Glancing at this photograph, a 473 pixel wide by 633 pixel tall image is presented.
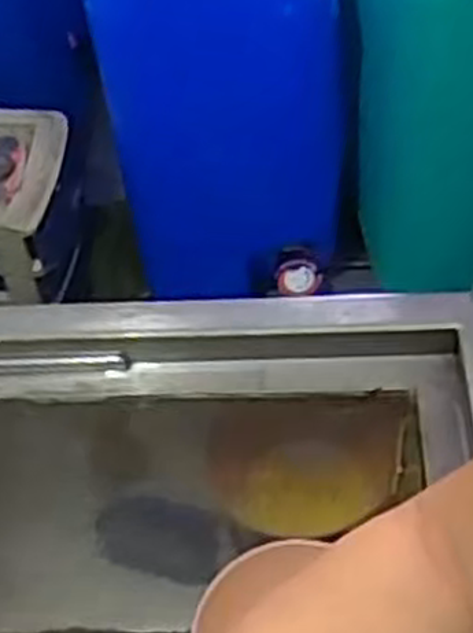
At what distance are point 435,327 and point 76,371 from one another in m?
0.220

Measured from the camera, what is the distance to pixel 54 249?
865 mm

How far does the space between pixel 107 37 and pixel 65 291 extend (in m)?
0.265

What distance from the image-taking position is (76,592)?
0.980m

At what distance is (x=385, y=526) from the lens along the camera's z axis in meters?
0.443

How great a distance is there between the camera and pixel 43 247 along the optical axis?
852 mm

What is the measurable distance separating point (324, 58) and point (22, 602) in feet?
1.810

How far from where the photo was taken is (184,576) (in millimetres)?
996

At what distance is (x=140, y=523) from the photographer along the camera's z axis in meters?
1.022

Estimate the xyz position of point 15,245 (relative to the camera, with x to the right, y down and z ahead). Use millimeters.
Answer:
(-173, -56, 843)

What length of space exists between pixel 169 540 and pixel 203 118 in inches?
16.85

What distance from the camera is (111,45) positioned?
712 mm

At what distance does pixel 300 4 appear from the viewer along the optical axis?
2.273 ft

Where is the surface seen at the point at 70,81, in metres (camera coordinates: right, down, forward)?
(-0.178, -0.251, 1.148)

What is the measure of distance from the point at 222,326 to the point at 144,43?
0.206m

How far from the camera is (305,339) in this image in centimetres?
64.5

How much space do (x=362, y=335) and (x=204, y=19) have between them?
232 millimetres

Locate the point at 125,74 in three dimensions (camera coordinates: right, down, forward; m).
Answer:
(-0.076, -0.166, 0.733)
